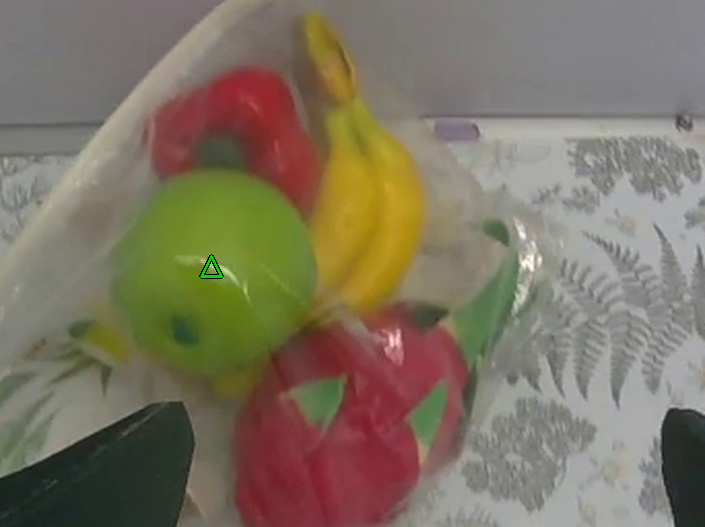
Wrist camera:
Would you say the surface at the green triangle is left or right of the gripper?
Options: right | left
left
